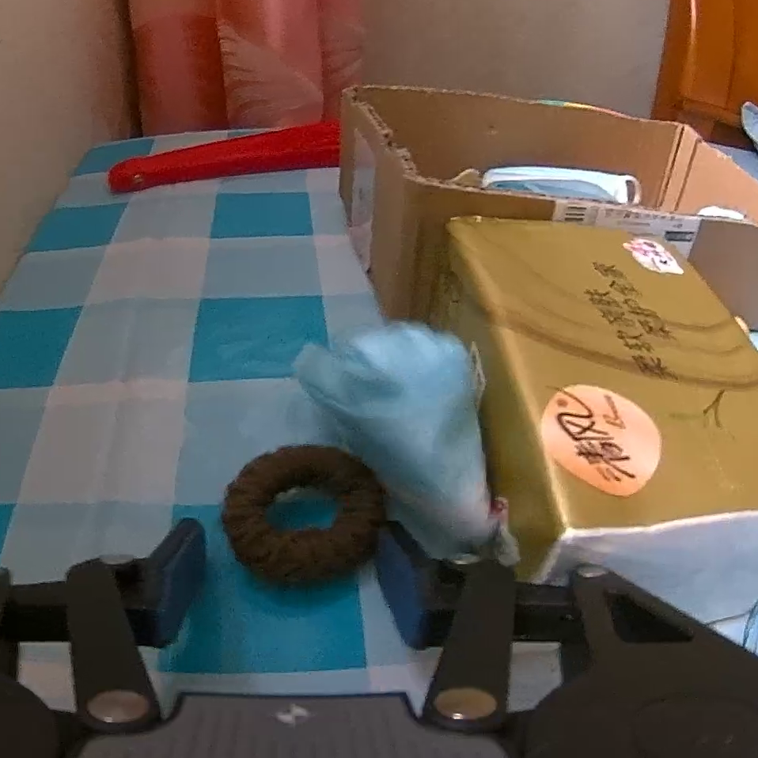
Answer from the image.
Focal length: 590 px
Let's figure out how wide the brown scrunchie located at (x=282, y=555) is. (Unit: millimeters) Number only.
43
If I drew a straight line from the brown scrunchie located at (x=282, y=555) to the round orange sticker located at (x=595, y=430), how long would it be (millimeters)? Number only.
82
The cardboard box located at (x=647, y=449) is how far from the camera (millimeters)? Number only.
114
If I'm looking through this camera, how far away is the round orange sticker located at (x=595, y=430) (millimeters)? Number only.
119
